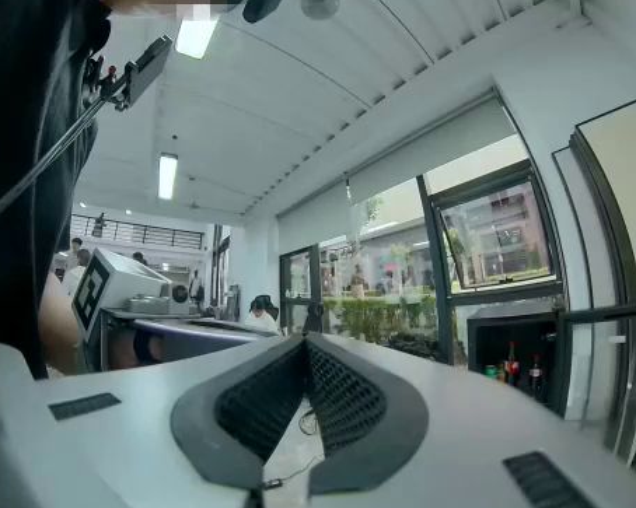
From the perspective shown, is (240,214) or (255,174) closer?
(255,174)

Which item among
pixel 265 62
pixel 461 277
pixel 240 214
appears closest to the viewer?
pixel 265 62

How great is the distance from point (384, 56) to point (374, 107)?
0.555 m

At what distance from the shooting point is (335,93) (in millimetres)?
1596

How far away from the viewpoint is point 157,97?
48.03 inches

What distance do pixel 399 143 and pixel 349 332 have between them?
2135 mm

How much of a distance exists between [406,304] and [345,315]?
0.808m

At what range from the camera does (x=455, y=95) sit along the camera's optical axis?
1275mm

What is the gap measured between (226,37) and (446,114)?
1.884 metres

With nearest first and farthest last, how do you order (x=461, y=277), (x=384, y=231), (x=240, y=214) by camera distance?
1. (x=461, y=277)
2. (x=384, y=231)
3. (x=240, y=214)

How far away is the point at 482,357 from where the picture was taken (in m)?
0.725

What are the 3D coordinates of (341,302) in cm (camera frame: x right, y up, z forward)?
(28.4, -60.1, 258.5)

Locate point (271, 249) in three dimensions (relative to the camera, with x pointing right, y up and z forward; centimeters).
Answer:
(-81.2, 6.6, 361.3)

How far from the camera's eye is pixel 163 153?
5.635ft

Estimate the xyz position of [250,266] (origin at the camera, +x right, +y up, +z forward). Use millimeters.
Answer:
(-1322, -262, 4023)

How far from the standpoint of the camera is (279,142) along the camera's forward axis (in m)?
2.233

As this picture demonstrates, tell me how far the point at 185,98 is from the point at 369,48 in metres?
1.642

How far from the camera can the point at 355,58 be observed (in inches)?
49.06

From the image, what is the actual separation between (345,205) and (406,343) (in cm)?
160.5

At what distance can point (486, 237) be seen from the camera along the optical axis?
1464 millimetres

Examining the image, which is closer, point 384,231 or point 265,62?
point 265,62

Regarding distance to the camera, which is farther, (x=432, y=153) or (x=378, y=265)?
(x=378, y=265)

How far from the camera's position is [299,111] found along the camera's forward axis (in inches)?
70.69
